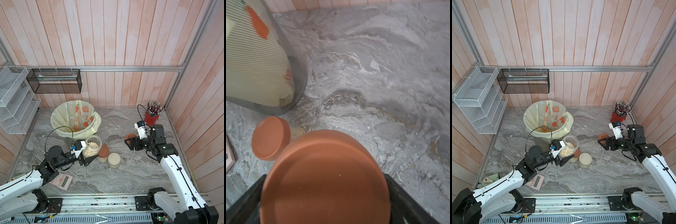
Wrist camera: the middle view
What lateral offset separates the terracotta lid at <270, 137> from the gripper's fingertips, in m? Answer: left by 0.112 meters
In the approach direction, what's the distance between the fingertips and the terracotta lid at <270, 137>, in m? Answer: 0.137 meters
Compute the distance between the fingertips and the terracotta-orange lid at <325, 186>. Use m. Answer: 0.019 meters
